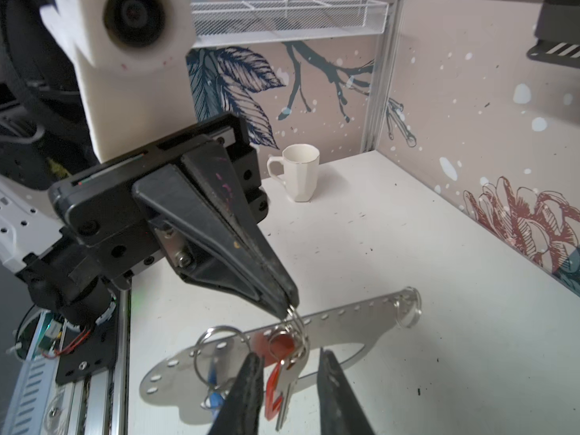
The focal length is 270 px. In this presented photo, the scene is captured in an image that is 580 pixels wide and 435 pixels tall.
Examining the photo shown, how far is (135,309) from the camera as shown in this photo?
450 millimetres

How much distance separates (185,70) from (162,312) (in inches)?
16.61

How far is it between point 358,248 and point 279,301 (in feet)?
1.522

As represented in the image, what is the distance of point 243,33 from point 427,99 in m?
0.470

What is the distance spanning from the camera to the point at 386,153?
850 mm

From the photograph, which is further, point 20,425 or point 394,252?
point 394,252

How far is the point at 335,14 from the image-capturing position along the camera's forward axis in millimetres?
586

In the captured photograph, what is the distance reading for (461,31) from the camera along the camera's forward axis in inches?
21.92

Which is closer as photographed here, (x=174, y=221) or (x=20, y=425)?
(x=174, y=221)

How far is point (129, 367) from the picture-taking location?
38.5 centimetres

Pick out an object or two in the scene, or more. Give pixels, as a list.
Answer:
- red tag (272, 392)
- keyring (296, 343)

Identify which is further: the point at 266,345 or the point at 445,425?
the point at 445,425

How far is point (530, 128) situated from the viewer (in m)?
0.495

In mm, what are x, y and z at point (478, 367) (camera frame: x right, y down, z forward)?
(264, 197, 377)

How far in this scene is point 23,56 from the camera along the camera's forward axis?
0.140 m

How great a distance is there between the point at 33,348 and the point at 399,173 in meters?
0.826

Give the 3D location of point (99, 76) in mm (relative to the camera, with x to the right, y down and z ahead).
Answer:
(-68, -47, 94)

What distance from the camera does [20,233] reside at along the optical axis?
31.3 centimetres
